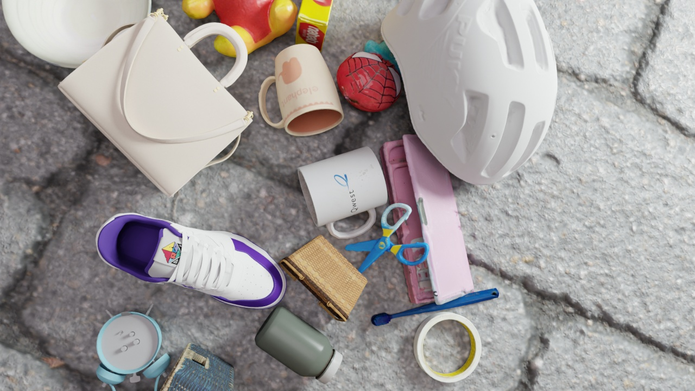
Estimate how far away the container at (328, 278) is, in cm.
66.4
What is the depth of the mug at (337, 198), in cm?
67.4
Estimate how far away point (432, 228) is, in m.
0.64
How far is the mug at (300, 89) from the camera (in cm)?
67.9
